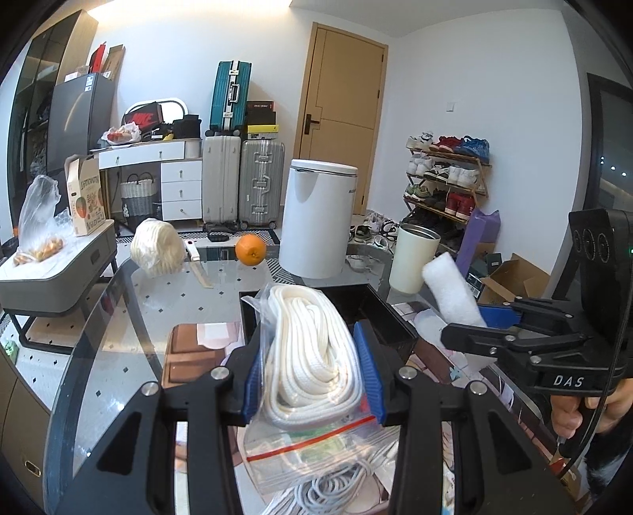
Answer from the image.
deeper of the spot at pixel (410, 98) and the spot at pixel (201, 340)	the spot at pixel (410, 98)
dist the spot at pixel (300, 123) to the spot at pixel (410, 98)	3.8 ft
the spot at pixel (370, 170) vs the spot at pixel (421, 90) farther	the spot at pixel (370, 170)
depth reading for the spot at pixel (412, 170)	5.5 ft
relative depth the spot at pixel (383, 190) wrt the spot at pixel (300, 123)	1.2 ft
est. distance the spot at pixel (201, 340) to the spot at pixel (412, 170)	6.1 ft
the spot at pixel (421, 90)–the spot at pixel (370, 170) distance	3.7 ft
